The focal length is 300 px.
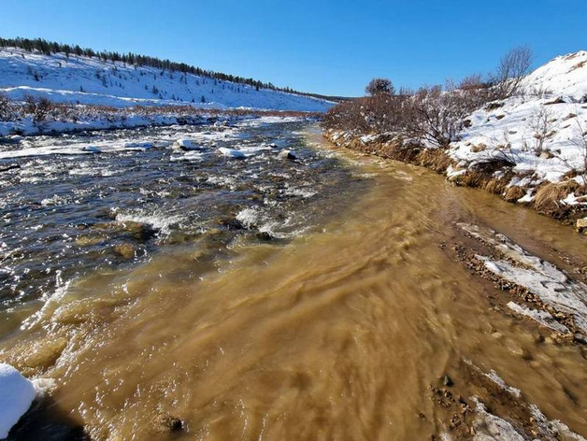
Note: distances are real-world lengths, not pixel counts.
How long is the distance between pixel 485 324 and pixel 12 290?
627 centimetres

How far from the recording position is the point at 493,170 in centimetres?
1007

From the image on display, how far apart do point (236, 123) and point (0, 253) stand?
34.2 m

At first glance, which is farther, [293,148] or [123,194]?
[293,148]

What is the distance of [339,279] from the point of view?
4621mm

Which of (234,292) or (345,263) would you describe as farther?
(345,263)

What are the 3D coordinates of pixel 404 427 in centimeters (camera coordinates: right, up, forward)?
(91, -170, 250)

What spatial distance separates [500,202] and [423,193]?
2035 millimetres

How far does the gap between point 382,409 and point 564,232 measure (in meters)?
6.63

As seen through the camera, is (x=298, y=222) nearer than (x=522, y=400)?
No

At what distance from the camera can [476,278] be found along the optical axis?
468 centimetres

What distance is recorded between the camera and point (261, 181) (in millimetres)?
10203

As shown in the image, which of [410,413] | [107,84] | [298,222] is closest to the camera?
[410,413]

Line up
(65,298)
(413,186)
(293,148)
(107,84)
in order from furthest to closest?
(107,84), (293,148), (413,186), (65,298)

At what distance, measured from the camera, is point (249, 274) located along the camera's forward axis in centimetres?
469

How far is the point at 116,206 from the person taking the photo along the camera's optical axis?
745cm

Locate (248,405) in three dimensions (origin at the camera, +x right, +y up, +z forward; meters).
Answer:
(-0.40, -1.62, 2.66)

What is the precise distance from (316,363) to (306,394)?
1.23 feet

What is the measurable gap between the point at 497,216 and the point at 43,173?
14168 mm

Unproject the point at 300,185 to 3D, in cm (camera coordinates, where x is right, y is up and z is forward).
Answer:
(23, 114, 989)

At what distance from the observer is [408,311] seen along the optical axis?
3934 mm

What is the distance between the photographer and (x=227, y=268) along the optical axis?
15.9 ft

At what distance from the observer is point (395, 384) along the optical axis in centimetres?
288
